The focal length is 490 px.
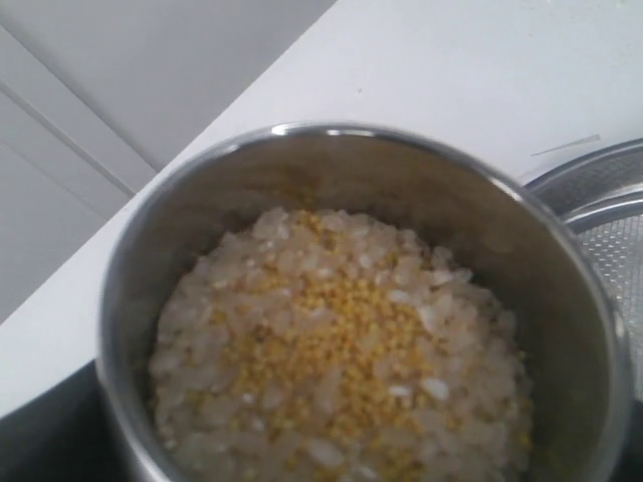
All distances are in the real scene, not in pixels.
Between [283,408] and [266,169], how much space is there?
0.170ft

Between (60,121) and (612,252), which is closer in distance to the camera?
(612,252)

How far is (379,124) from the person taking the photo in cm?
34.8

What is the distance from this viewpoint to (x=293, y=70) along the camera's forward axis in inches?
16.69

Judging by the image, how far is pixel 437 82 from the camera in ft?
1.141

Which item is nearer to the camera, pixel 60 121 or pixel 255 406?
pixel 255 406

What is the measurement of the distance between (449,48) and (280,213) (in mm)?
295

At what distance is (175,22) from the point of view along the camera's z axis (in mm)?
789

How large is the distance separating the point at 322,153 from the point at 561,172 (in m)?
0.156

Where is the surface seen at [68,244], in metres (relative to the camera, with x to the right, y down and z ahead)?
(-0.438, 0.045, 0.870)

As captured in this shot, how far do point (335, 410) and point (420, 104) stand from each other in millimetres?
295

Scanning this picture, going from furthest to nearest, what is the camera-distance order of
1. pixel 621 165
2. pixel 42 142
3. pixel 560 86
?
1. pixel 42 142
2. pixel 560 86
3. pixel 621 165

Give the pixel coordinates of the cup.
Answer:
(548, 272)

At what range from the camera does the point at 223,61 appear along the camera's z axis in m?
0.877

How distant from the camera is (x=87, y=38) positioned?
72.7 cm

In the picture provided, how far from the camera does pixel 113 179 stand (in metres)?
0.862

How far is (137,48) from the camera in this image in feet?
2.554

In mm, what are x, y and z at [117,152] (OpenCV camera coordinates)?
(-345, -114, 847)
